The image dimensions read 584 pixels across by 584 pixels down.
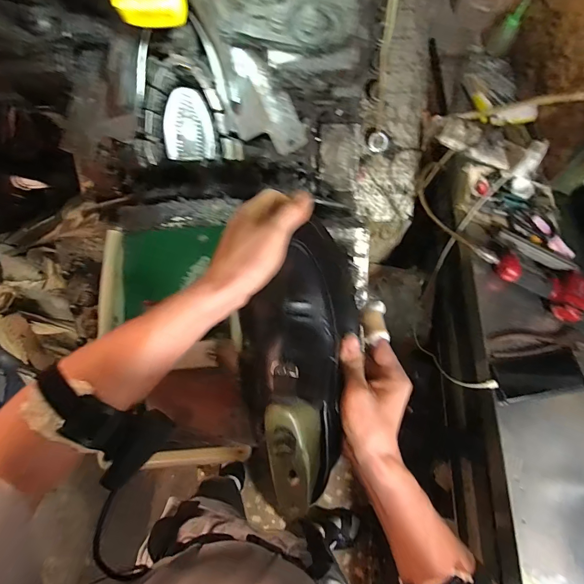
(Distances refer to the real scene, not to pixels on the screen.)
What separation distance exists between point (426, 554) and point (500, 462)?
421mm

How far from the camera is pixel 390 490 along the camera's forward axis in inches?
13.95

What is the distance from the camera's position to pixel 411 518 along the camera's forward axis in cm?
34.6

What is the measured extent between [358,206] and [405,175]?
6.04 inches

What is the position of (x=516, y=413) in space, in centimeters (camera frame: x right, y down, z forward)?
(42.4, 23.0, 68.4)

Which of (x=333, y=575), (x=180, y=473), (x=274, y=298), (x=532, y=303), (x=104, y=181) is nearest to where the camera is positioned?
(x=274, y=298)

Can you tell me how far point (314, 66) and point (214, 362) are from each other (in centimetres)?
39.5

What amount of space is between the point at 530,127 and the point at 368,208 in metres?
0.466

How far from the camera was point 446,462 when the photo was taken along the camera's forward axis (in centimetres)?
127.8

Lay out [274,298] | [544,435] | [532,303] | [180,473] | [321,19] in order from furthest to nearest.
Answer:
1. [180,473]
2. [532,303]
3. [544,435]
4. [321,19]
5. [274,298]

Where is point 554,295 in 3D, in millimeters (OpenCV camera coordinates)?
(547, 7, 755)

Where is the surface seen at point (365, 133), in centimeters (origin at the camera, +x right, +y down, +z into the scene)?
(19.5, -42.0, 96.6)

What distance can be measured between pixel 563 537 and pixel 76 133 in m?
0.985

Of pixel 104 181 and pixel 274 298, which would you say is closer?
pixel 274 298

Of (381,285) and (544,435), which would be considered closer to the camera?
(544,435)

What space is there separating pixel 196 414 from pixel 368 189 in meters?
0.789

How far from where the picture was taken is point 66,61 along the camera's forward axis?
1.481 feet

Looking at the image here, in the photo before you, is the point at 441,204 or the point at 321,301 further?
the point at 441,204

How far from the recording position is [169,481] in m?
1.407

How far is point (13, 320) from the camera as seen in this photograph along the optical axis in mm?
1530

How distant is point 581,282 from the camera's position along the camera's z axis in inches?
29.91

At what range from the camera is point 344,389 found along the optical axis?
0.377m

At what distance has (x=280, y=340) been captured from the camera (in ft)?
1.162
